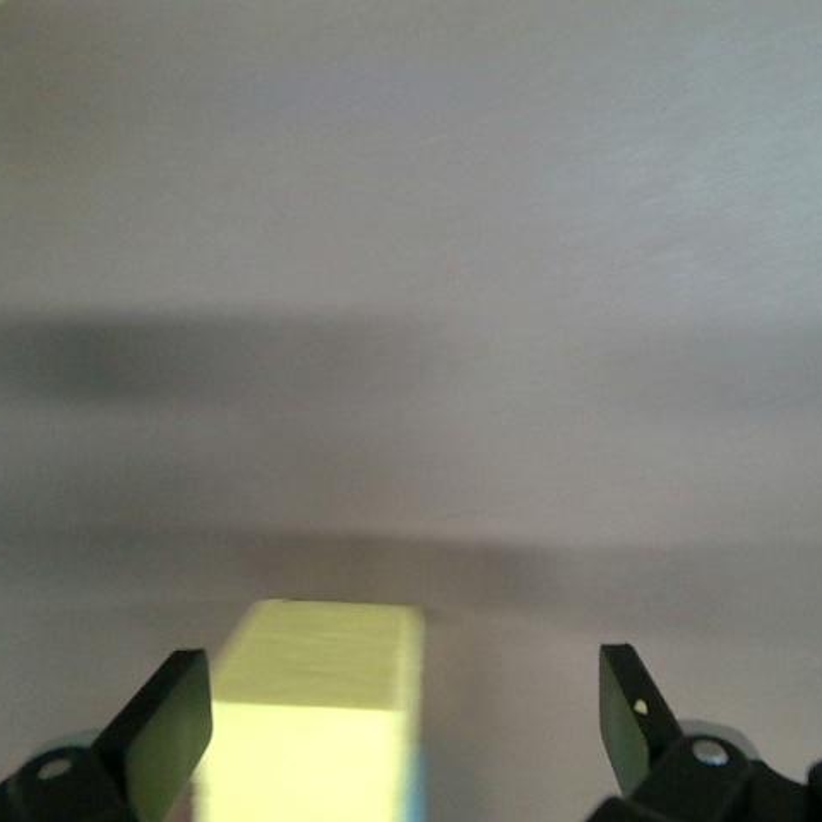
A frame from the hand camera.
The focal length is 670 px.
Determine the left-right offset of the small matte yellow foam cube from the fingertips. Left: 1.1 in.
Looking at this photo, what's the depth of the small matte yellow foam cube? About 7.6 in.
To aim straight at the small matte yellow foam cube, how far up or down in the gripper's own frame should the gripper travel? Down: 0.8 in.
